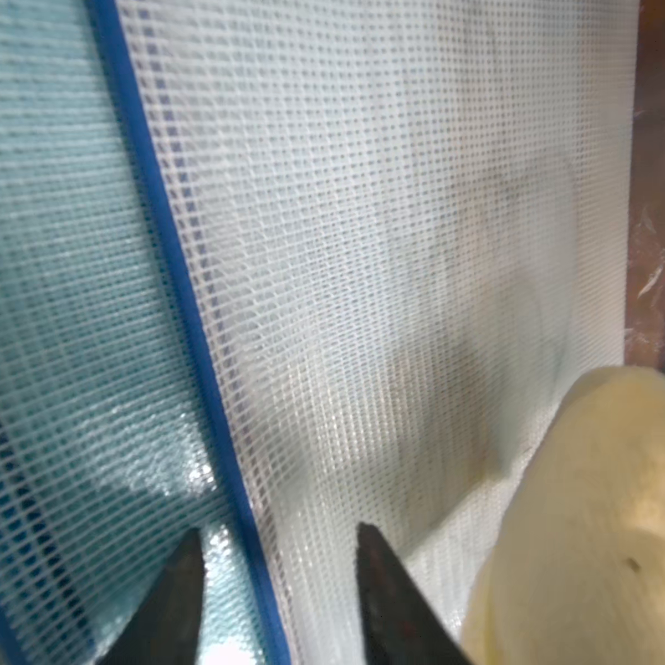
The range from the camera to the pale yellow cloth at (578, 592) is 9 cm.
To point right at the pale yellow cloth at (578, 592), I need to shift 8 cm right and 1 cm down.
